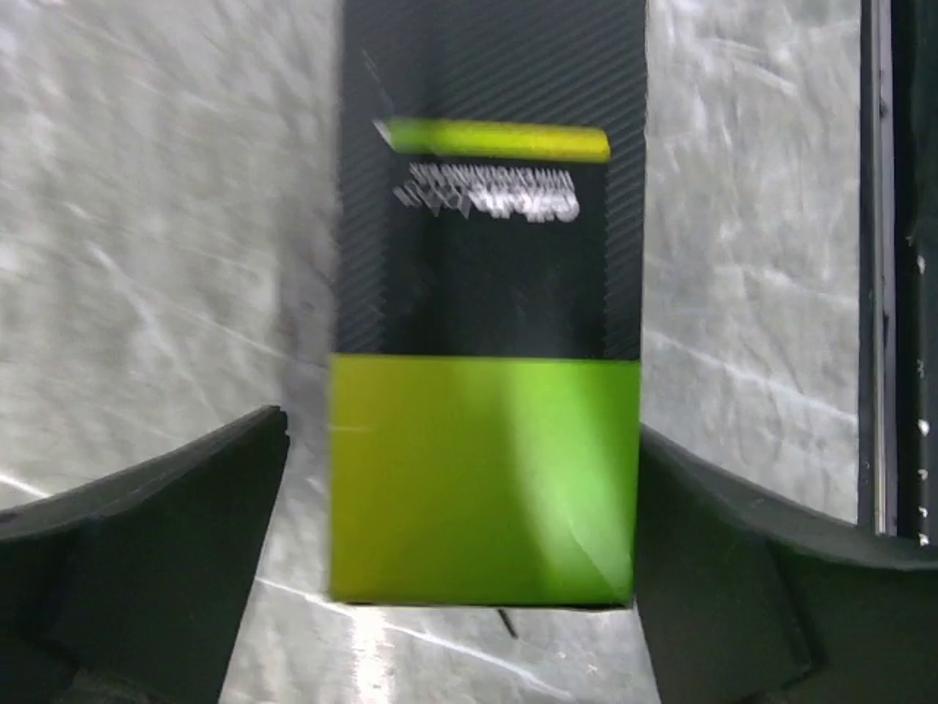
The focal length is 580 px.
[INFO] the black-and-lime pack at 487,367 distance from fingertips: 0.055 meters
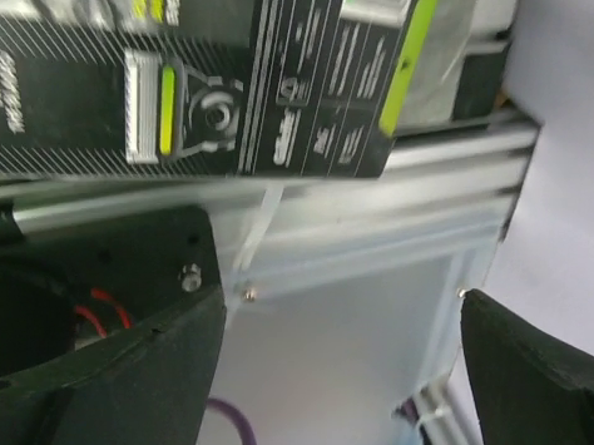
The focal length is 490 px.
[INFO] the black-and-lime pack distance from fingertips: 0.088 meters
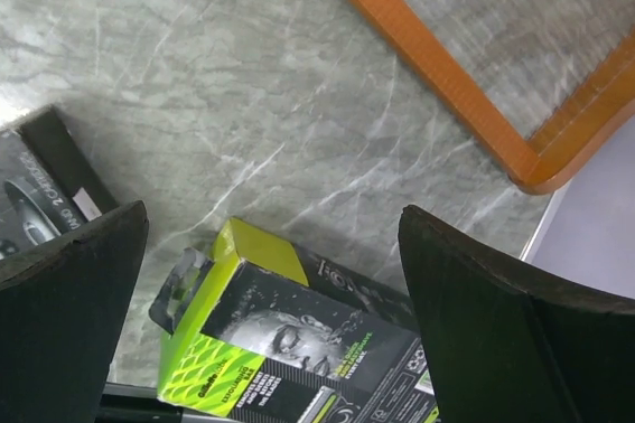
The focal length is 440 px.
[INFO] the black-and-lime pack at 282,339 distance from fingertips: 0.128 meters
